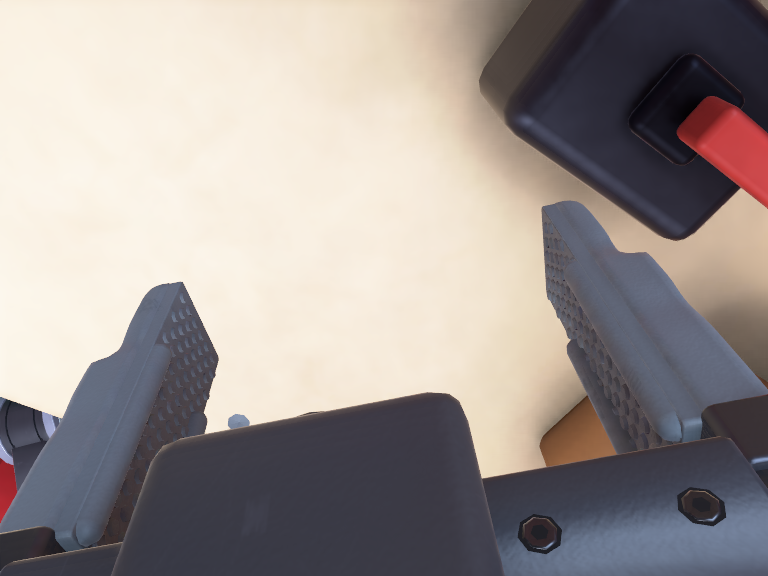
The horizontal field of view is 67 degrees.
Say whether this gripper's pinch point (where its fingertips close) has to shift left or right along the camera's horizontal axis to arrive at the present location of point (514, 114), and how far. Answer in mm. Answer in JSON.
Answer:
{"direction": "right", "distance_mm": 50}

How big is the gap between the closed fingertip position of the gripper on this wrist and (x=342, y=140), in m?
0.13

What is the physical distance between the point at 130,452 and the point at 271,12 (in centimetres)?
19.4

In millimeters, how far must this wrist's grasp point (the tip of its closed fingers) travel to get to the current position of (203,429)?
56

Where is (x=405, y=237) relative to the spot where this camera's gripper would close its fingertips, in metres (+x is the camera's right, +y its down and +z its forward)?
(0.015, -0.026, 0.140)

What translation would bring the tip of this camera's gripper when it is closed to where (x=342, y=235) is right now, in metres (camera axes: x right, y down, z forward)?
(-0.017, -0.026, 0.137)

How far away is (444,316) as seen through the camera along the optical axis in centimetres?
32.7

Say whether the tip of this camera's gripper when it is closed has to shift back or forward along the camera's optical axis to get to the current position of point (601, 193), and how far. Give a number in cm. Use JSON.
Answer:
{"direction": "forward", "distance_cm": 6.6}

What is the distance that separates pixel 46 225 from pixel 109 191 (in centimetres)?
3.8

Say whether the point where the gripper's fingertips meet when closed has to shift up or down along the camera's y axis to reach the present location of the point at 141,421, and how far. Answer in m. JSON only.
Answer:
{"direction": "down", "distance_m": 0.026}

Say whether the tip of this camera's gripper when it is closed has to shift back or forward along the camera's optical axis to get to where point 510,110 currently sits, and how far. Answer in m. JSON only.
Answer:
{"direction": "forward", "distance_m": 0.048}

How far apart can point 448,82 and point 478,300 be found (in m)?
0.12

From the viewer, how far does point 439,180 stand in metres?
0.28

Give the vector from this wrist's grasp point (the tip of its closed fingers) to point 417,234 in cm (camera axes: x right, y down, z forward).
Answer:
(2.1, -2.7, 13.9)

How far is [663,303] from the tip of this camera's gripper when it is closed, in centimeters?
7.6

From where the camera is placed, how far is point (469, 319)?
12.94 inches

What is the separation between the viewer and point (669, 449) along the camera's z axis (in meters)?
0.07

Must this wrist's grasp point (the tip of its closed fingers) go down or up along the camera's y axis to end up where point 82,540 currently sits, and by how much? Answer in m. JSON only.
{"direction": "down", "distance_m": 0.041}

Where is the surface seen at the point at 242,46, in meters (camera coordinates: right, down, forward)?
(-0.060, -0.102, 0.245)

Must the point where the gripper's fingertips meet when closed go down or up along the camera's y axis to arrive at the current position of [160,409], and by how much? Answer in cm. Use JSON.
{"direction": "down", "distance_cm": 2.7}
